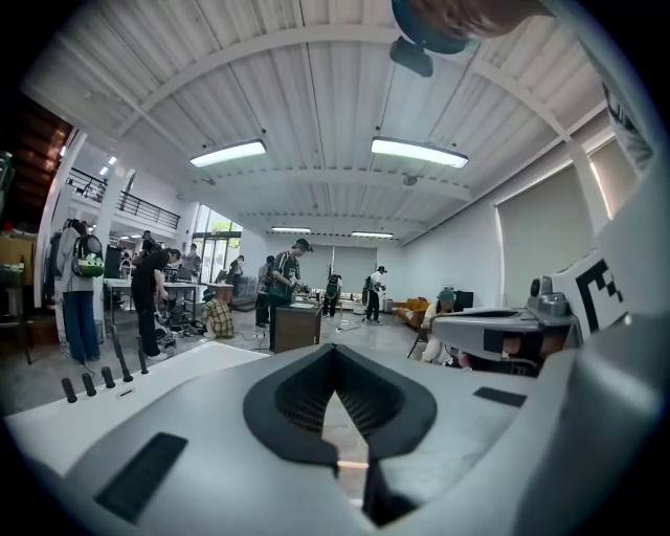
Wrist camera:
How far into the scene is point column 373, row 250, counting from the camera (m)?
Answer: 5.00
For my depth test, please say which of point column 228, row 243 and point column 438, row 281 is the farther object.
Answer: point column 228, row 243
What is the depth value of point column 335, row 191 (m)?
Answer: 3.06
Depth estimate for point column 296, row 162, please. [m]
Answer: 2.23
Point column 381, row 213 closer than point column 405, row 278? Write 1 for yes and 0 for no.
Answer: 1
